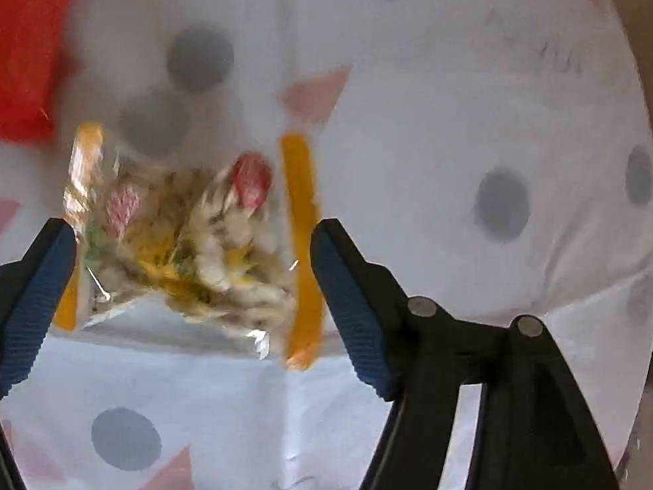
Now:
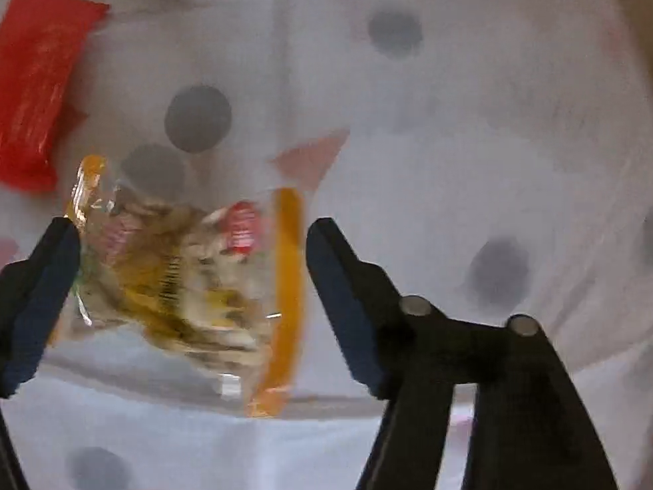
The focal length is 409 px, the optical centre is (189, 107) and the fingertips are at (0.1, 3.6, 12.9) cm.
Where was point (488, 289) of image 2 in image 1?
[492, 220]
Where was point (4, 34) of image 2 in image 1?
out of view
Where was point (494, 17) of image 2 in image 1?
out of view
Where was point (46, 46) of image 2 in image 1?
out of view
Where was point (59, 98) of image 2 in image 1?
[53, 47]
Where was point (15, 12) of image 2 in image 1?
out of view
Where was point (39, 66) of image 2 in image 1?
[29, 18]
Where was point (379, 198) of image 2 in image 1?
[384, 133]
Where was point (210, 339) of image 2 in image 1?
[233, 300]
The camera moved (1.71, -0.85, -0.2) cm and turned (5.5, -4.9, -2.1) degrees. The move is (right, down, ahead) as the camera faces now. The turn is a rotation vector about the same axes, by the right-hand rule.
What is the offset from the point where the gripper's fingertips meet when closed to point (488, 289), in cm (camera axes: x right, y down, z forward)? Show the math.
Match in image 1: (492, 220)
Lens distortion: large, but it has little effect on this depth
Without the rotation = (492, 220) rotated by (-5.5, 4.9, 2.1) degrees = (557, 287)
Parallax in x = 557 - 488 = 69 px
Pixels from centre = 557 - 189 = 368 px
Depth = (focal length * move right - pixels from centre * move ahead) / parallax = (409 * 1.71 - 368 * (-0.2)) / 69 = (699.39 - (-73.6)) / 69 = 772.99 / 69 = 11.2 cm
Right of the camera ~ 11.3 cm
Down from the camera ~ 6.9 cm
Offset = (right, down, depth) - fingertips = (11.3, 6.9, 11.2) - (0.1, 3.6, 12.9) = (11.2, 3.3, -1.7) cm
Between the fingers? no
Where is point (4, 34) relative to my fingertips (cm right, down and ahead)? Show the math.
Match in image 1: out of view, so can't triangulate
Estimated depth ~ 21.3 cm
Right of the camera ~ -10.5 cm
Down from the camera ~ -4.1 cm
Offset = (right, down, depth) - fingertips = (-10.5, -4.1, 21.3) - (0.1, 3.6, 12.9) = (-10.6, -7.7, 8.4) cm
Between the fingers? no
